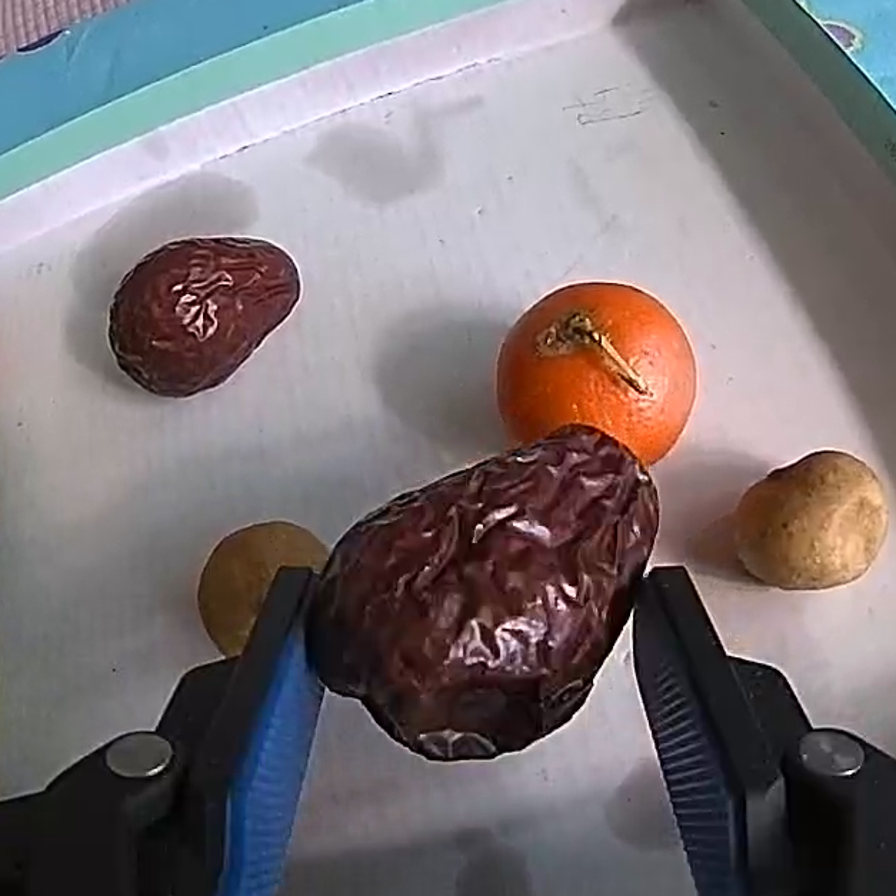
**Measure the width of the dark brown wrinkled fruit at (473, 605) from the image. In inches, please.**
about 1.9 in

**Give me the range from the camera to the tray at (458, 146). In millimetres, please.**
about 220 mm

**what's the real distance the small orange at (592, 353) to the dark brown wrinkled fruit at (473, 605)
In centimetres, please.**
about 5.4 cm

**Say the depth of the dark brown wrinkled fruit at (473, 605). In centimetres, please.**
about 10.0 cm

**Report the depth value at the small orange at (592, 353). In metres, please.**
about 0.141 m

